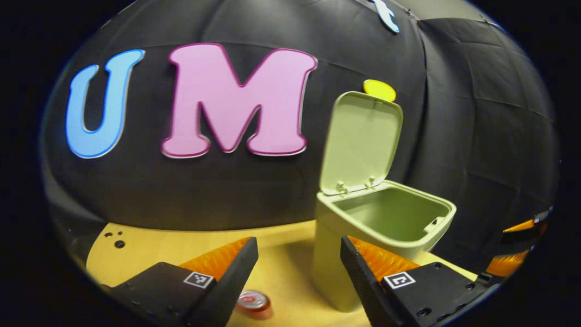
**Question:** Say the depth of point (x=330, y=294). Use centimeters. Return JSON.
**Answer:** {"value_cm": 26.9}

**Question:** Depth order question: does point (x=231, y=184) come after point (x=250, y=98) going away from the camera? Return JSON.
**Answer:** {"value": true}

**Question:** Quick one: depth of point (x=307, y=142) in centimeters? Return JSON.
**Answer:** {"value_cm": 46.0}

**Question:** What's the camera's distance to point (x=198, y=63) in centimeters? Return JSON.
**Answer:** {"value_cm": 29.4}

**Question:** Could you work out the distance between point (x=198, y=63) and point (x=330, y=294) in centimeters? Return JSON.
**Answer:** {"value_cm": 65.0}

**Question:** What's the distance to point (x=269, y=179) from the camera position in centimeters? Return JSON.
**Answer:** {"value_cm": 47.6}

**Question:** Point (x=388, y=153) — depth in centimeters? Return JSON.
**Answer:** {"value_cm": 32.8}

